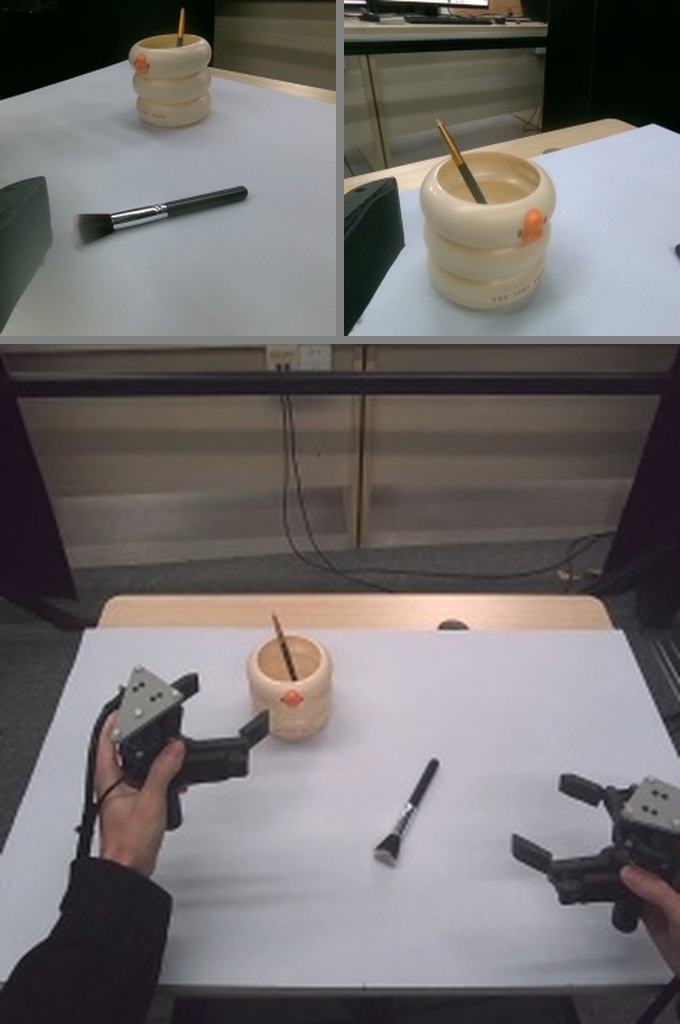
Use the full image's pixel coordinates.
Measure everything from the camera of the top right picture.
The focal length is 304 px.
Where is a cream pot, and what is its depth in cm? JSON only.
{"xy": [487, 228], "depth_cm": 19.3}
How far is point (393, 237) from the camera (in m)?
0.08
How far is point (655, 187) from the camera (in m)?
0.42
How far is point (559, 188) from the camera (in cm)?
39.7
